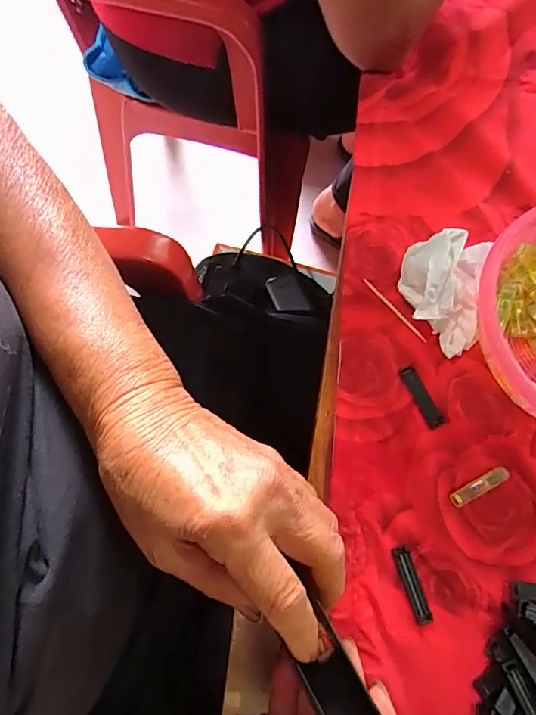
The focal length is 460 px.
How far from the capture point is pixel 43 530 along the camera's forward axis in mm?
203

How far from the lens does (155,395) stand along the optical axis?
225mm

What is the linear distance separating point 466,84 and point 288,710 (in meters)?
0.480

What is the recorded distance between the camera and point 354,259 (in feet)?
1.138

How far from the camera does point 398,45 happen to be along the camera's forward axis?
1.251 ft

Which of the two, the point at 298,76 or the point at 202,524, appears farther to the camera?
the point at 298,76

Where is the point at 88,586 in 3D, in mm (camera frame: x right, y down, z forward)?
(-87, 111, 214)

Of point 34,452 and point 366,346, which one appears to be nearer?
point 34,452

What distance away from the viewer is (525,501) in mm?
296

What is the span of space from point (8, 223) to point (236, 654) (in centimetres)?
28.1

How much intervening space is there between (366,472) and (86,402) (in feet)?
0.591

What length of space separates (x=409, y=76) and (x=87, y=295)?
344 mm

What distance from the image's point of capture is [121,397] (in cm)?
21.8

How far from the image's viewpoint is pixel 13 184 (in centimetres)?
24.1

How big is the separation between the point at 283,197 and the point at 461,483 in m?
0.513

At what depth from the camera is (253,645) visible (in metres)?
0.282

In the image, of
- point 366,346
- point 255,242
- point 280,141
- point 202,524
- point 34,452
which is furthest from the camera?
point 255,242

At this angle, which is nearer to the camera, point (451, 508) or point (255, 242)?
point (451, 508)

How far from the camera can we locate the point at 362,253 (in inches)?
13.73

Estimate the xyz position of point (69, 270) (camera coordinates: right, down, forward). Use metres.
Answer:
(-0.102, -0.044, 0.238)

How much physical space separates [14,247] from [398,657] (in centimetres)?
31.3

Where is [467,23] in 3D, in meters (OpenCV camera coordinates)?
(0.181, -0.301, 0.430)

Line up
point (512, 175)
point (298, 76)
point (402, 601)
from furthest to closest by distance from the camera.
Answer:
point (298, 76) > point (512, 175) > point (402, 601)
